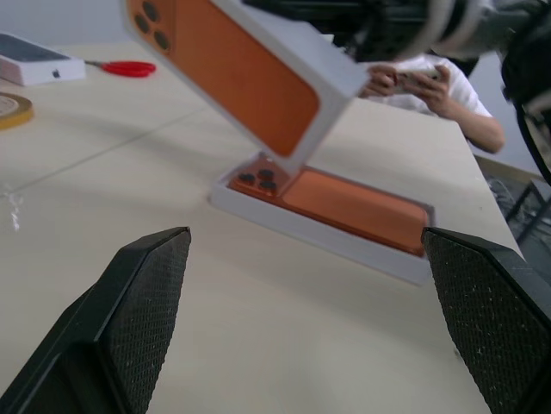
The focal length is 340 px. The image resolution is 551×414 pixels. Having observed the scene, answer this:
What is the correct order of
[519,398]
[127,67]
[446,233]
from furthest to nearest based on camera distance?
[127,67], [446,233], [519,398]

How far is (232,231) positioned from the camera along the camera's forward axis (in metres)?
0.251

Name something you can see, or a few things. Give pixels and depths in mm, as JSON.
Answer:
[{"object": "person", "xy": [430, 82], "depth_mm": 828}]

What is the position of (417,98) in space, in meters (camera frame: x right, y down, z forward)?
(0.371, -0.287, 0.895)

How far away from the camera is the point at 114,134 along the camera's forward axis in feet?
1.168

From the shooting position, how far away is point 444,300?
0.090 metres

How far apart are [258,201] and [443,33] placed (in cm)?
16.5

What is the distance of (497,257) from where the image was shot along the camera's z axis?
0.072 m

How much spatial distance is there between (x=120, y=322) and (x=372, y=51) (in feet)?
0.689

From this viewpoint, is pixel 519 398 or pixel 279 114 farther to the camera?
pixel 279 114

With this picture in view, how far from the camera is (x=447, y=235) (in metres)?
0.088

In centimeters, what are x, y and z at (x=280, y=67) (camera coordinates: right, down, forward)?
(0.2, -7.6, 18.6)

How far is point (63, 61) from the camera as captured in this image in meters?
0.475

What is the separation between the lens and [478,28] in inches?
8.60

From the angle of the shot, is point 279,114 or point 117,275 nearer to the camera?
point 117,275

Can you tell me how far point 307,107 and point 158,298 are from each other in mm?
144

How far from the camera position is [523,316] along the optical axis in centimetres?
6.1

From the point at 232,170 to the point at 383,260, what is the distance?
13.9 cm
